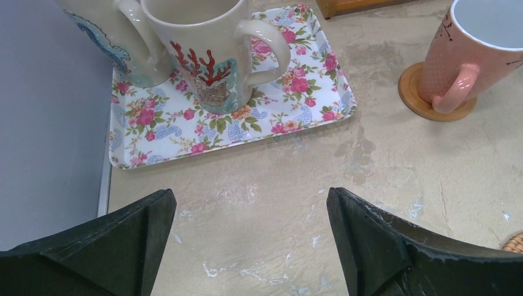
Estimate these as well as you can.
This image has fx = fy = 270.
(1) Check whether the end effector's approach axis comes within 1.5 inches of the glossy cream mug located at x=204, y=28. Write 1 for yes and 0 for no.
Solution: 0
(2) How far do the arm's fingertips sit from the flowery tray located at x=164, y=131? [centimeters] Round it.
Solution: 22
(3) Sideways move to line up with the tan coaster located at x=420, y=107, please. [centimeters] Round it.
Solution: right: 19
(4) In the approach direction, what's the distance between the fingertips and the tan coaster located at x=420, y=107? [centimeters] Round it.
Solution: 17
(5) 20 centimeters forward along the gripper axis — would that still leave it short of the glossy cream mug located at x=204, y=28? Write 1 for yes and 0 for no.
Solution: 0
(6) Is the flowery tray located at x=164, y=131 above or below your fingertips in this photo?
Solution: above
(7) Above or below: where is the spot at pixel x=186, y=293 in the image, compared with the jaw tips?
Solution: below
